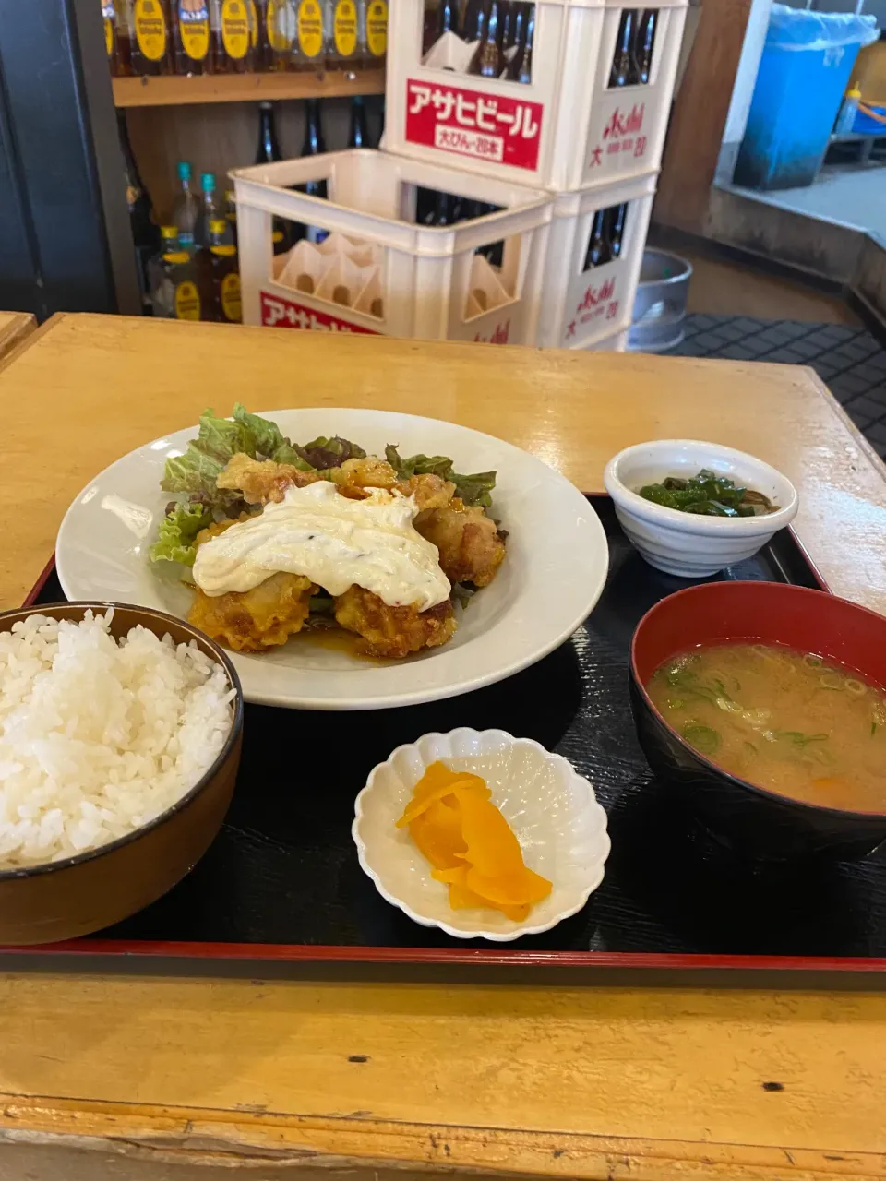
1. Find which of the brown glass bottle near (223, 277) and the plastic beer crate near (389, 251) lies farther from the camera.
The brown glass bottle.
